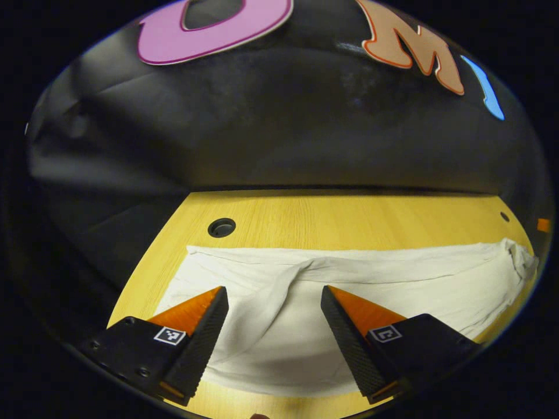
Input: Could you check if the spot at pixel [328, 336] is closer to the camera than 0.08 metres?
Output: no
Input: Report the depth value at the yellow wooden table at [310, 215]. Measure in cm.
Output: 38.7 centimetres
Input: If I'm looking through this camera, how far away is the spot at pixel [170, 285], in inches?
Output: 10.5 inches
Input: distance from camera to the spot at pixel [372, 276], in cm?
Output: 24.2 centimetres
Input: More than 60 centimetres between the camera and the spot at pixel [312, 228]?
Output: no
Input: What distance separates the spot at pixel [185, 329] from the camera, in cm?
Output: 7.3 centimetres
